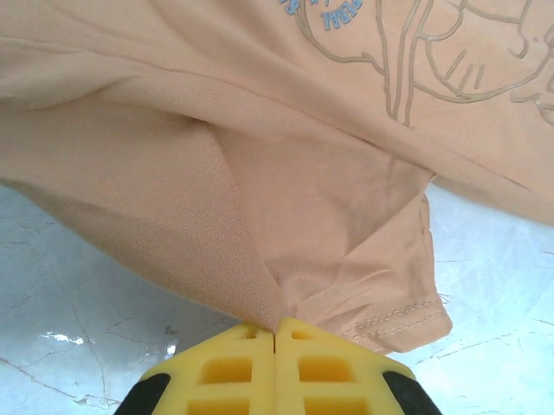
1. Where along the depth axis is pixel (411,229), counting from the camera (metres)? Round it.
0.15 metres
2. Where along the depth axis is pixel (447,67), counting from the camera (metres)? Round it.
0.16 metres
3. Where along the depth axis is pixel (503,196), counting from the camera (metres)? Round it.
0.17 metres
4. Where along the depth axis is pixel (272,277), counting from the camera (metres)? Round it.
0.13 metres
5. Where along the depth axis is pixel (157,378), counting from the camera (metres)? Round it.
0.06 metres
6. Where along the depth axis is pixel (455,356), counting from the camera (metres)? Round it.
0.17 metres
